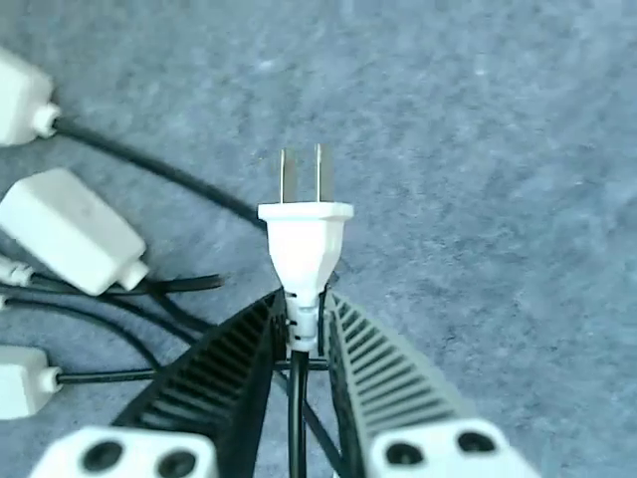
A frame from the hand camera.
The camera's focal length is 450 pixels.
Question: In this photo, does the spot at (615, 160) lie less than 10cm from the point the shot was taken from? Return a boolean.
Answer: false

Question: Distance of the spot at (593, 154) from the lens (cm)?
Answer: Around 17.0cm.

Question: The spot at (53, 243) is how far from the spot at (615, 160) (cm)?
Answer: approx 21.7cm

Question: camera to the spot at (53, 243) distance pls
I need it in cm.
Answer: Its depth is about 17.4cm.

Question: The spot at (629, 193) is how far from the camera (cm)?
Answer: Estimated at 17.4cm.

